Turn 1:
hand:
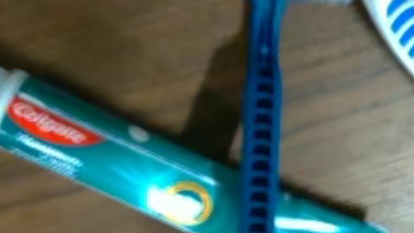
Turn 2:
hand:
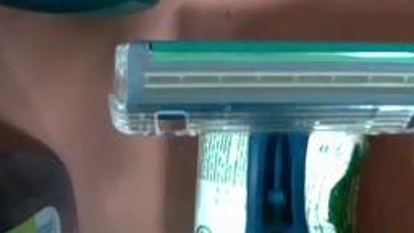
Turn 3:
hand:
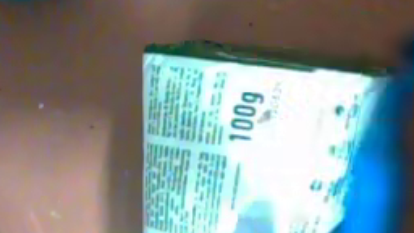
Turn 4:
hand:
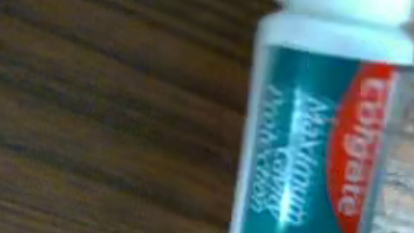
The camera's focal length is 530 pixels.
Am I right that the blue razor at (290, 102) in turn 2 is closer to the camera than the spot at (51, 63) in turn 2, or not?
Yes

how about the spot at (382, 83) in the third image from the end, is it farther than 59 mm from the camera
Yes

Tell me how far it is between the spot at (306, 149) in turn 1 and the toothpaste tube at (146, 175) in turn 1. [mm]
Approx. 53 mm

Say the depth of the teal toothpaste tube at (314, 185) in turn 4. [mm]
Approx. 71 mm

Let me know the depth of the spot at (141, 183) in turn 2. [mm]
Approx. 203 mm

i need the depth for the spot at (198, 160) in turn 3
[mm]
Approx. 113 mm

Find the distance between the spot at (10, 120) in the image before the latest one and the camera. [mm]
Approx. 158 mm

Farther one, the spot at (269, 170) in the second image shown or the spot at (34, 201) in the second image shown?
The spot at (34, 201) in the second image shown

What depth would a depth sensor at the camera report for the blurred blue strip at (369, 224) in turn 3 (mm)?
Approx. 111 mm

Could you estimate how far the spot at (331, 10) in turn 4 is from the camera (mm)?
Approx. 70 mm

